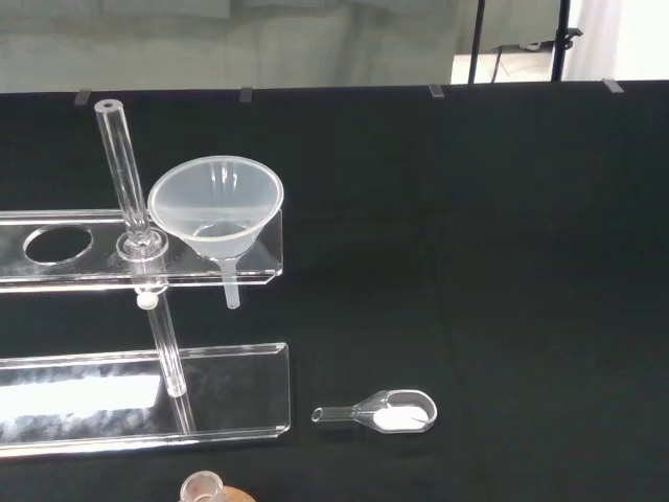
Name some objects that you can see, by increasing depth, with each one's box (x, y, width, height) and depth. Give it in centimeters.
- clear acrylic funnel stand: [0, 99, 291, 358]; 46.1 cm
- clear plastic funnel: [148, 156, 135, 153]; 46.1 cm
- clear glass scoop: [312, 389, 125, 45]; 55.5 cm

